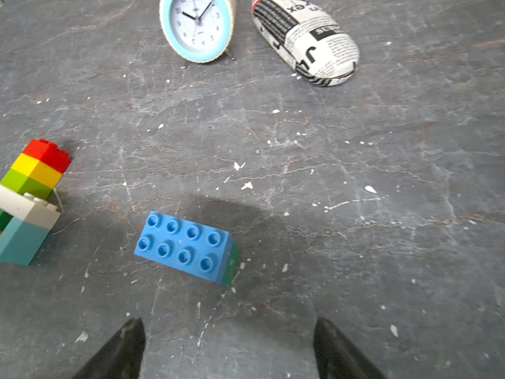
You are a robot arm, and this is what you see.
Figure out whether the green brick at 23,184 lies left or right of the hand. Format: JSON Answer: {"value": "left"}
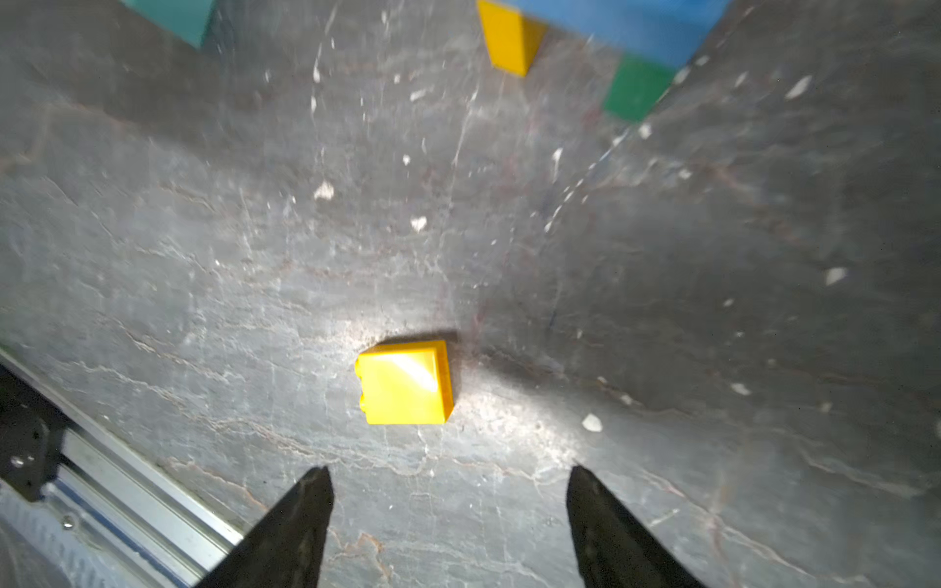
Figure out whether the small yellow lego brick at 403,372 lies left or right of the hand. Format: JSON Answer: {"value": "left"}
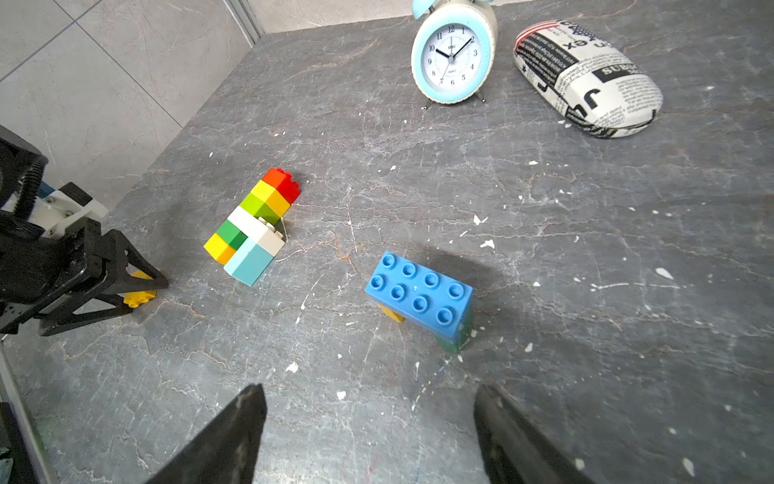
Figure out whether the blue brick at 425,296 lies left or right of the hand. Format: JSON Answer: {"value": "right"}
